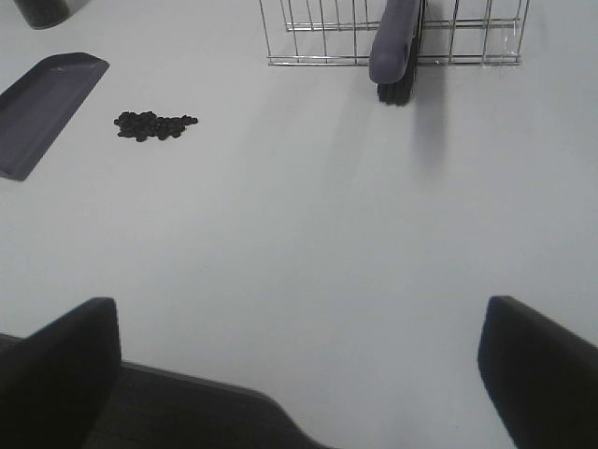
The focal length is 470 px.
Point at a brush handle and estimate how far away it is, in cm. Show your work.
Position in the image: (391, 47)
Endpoints: (377, 35), (410, 44)
Size in the image = √((410 - 377)² + (44 - 35)²) = 34 px
Physical size ≈ 2.7 cm
Distance from the camera = focal length × physical size / size in the image = 470 × 2.7 / 34 = 37.3 cm
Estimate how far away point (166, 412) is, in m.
0.335
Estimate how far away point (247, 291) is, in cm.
39.1
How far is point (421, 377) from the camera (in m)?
0.329
